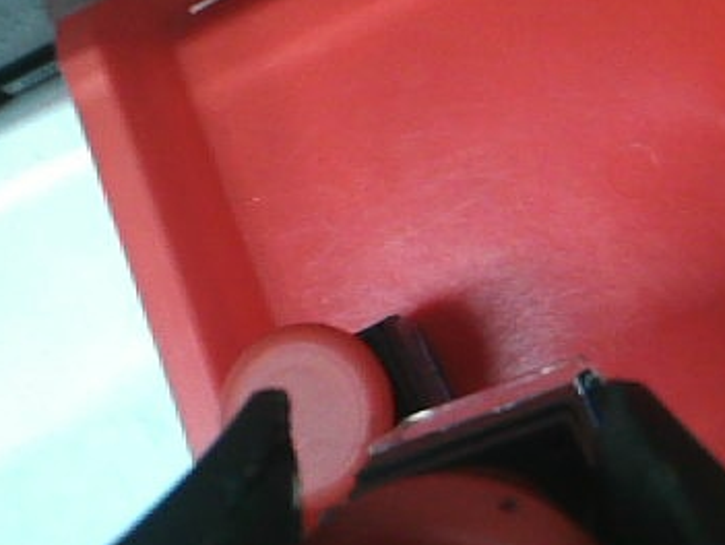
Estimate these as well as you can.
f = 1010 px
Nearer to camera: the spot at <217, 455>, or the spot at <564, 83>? The spot at <217, 455>.
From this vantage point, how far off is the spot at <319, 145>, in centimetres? 30.4 centimeters.
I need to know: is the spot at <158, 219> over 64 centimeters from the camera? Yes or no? No.
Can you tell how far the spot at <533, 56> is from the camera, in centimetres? 28.6 centimeters.
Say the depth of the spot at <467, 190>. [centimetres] 28.7 centimeters.
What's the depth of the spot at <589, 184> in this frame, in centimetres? 27.7 centimeters.
